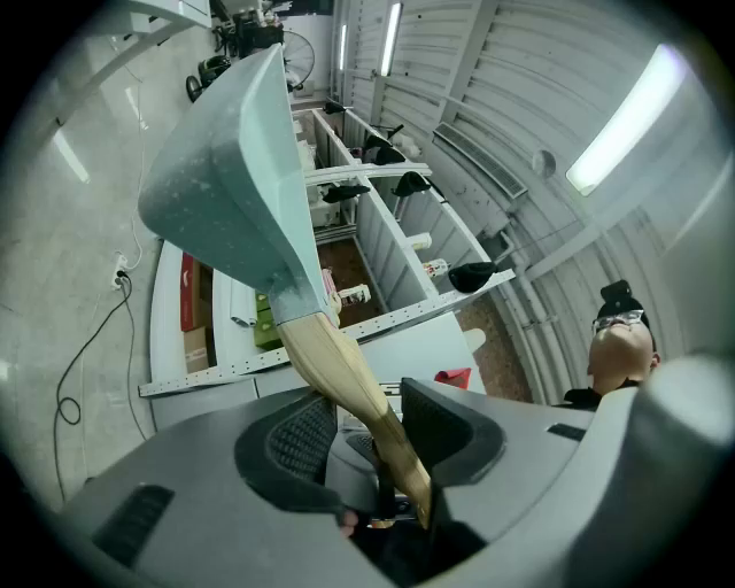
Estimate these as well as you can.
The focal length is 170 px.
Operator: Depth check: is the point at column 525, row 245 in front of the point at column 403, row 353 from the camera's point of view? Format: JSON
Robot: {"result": false}
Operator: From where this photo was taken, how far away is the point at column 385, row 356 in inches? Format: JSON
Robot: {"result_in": 25.6}
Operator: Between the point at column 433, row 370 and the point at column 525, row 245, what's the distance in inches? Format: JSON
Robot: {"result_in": 59.0}
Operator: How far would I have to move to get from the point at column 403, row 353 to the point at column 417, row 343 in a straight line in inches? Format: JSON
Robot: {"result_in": 2.7}
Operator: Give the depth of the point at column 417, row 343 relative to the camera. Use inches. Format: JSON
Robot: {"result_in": 26.3}
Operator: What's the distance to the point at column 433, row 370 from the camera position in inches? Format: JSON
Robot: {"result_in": 24.8}
